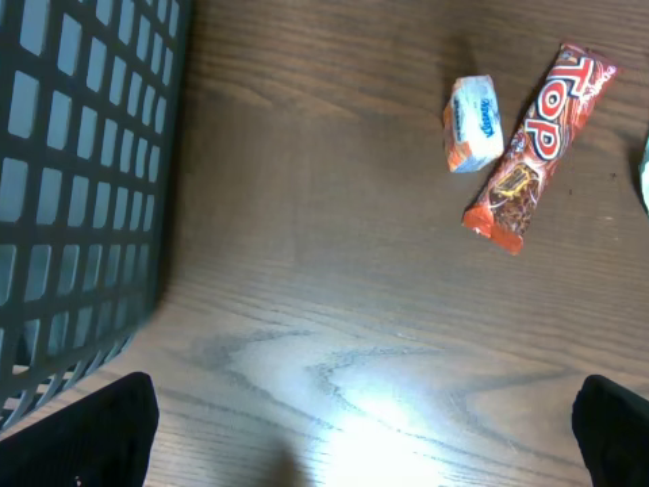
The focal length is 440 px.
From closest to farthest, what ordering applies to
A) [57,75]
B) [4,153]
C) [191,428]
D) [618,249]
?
[4,153]
[57,75]
[618,249]
[191,428]

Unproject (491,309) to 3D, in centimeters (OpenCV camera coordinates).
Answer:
(13.7, 5.4, 34.9)

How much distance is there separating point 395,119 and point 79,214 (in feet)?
0.79

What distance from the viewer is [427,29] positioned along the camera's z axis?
359mm

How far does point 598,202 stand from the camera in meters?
0.34

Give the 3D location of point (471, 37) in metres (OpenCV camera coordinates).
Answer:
(0.122, -0.172, 0.355)

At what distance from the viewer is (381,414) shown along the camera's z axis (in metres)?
0.36

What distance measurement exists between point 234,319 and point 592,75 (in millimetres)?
347

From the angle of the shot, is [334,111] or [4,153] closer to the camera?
[4,153]

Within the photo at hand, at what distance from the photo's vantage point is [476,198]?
0.35 m

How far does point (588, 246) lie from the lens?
340 millimetres

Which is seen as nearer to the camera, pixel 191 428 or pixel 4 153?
pixel 4 153

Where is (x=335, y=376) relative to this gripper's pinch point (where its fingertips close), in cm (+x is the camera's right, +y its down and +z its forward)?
(0.3, 7.6, 26.9)

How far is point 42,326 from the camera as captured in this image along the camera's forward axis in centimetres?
22.3

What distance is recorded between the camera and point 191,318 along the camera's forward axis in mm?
380

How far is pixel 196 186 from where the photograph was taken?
38.1cm

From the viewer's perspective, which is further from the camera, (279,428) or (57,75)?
(279,428)

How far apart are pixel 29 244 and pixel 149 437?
0.464 ft

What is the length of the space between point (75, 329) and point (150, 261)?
4.31 inches

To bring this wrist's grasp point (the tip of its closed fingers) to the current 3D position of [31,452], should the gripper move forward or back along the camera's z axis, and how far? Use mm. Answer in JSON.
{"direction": "back", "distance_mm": 25}

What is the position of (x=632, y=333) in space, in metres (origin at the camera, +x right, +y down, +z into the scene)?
(0.250, 0.073, 0.334)

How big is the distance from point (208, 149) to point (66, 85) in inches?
6.61

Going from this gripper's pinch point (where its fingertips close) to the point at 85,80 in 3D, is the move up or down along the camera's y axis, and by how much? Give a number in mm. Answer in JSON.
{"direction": "up", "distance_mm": 115}

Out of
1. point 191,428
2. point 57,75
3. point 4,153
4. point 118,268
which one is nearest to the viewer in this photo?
point 4,153

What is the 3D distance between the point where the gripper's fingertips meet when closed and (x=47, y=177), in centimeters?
18.8

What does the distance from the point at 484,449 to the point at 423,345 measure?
9.9 cm

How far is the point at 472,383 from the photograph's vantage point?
35.0 centimetres
